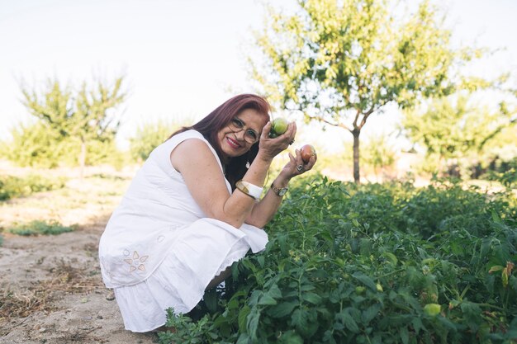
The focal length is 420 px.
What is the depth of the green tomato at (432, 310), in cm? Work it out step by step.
Endpoints: (423, 309), (441, 309)
Physical size ≈ 5.9 cm
Apparent size = 441 - 423 = 18 px
Distance = focal length * physical size / apparent size = 420 * 5.9 / 18 = 137.7 cm
